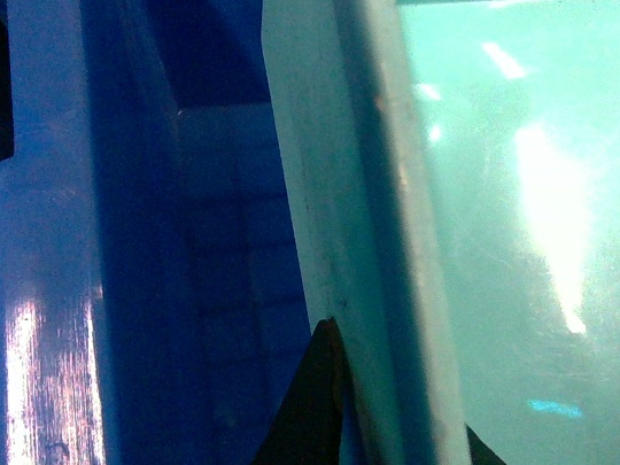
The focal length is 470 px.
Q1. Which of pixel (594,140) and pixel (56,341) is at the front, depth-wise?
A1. pixel (56,341)

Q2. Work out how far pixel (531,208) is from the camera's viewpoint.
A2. 156mm

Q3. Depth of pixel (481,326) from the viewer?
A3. 146mm

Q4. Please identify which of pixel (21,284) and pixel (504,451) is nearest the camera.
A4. pixel (21,284)

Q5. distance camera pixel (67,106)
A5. 104mm

